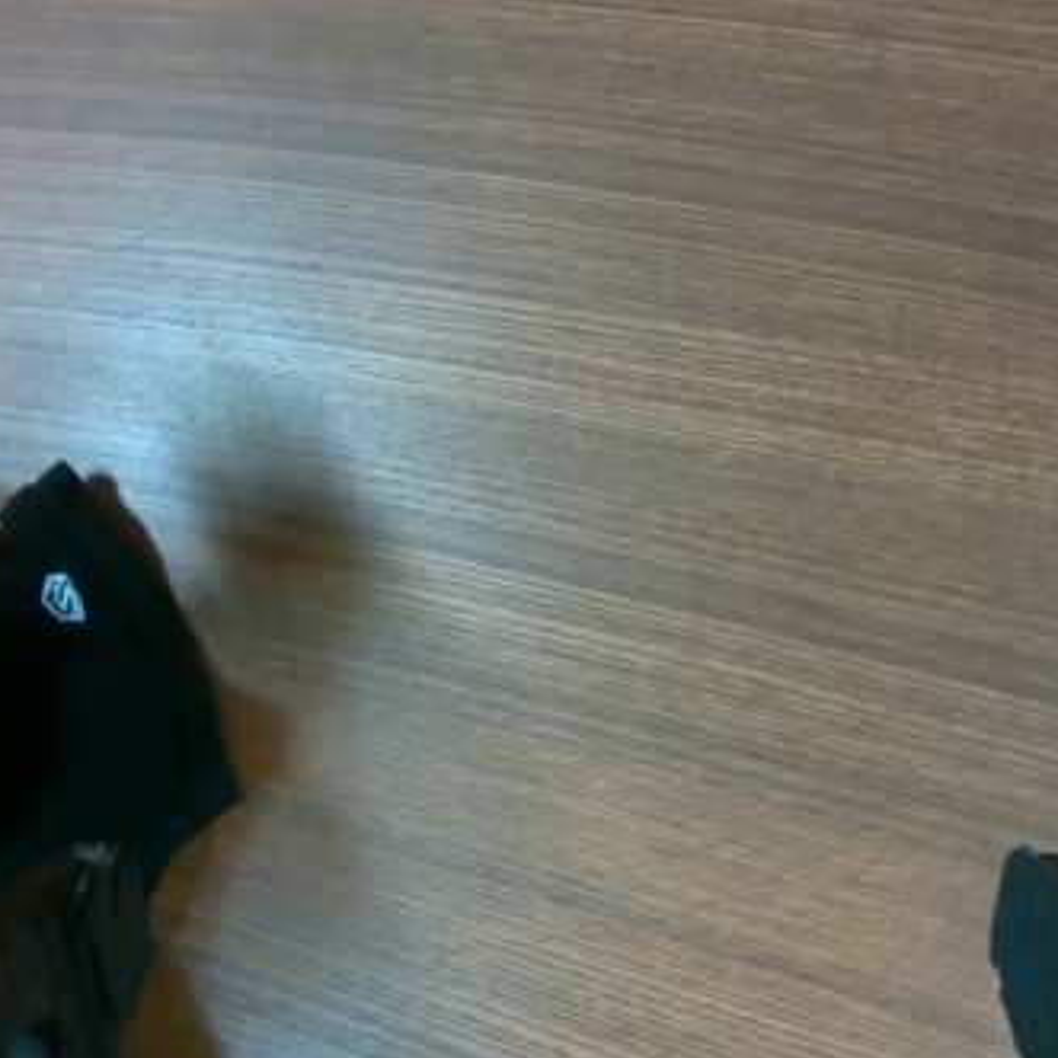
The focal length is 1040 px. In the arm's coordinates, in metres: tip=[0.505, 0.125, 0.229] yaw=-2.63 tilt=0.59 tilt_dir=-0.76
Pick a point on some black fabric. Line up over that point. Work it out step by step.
Black fabric: pixel (55, 755)
Spot straight below the gripper: (718, 725)
Offset right in the picture: about -0.239 m
Offset up in the picture: about -0.017 m
Picture right, in the arm's axes = (cos(yaw), sin(yaw)) = (cos(-2.63), sin(-2.63)) = (-0.872, -0.490)
Picture up, in the arm's axes = (-sin(yaw), cos(yaw)) = (0.490, -0.872)
Move = offset right * picture right + offset up * picture up = -0.239 * (-0.872, -0.490) + (-0.017) * (0.490, -0.872) = (0.200, 0.132) m
Target = tip + move = (0.505, 0.125) + (0.200, 0.132) = (0.705, 0.257) m
Distance to move = sqrt(0.200^2 + 0.132^2) = 0.240 m
Lined up before the move (within 0.02 m)? 0.240 >= 0.02, so no
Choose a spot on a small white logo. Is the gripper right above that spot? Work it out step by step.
Small white logo: pixel (62, 599)
Spot straight below the gripper: (718, 725)
Offset right in the picture: about -0.234 m
Offset up in the picture: about 0.039 m
Picture right, in the arm's axes = (cos(yaw), sin(yaw)) = (cos(-2.63), sin(-2.63)) = (-0.872, -0.490)
Picture up, in the arm's axes = (-sin(yaw), cos(yaw)) = (0.490, -0.872)
Move = offset right * picture right + offset up * picture up = -0.234 * (-0.872, -0.490) + 0.039 * (0.490, -0.872) = (0.223, 0.081) m
Target = tip + move = (0.505, 0.125) + (0.223, 0.081) = (0.728, 0.206) m
Distance to move = sqrt(0.223^2 + 0.081^2) = 0.237 m
Lined up (within 0.02 m)? 0.237 >= 0.02, so no
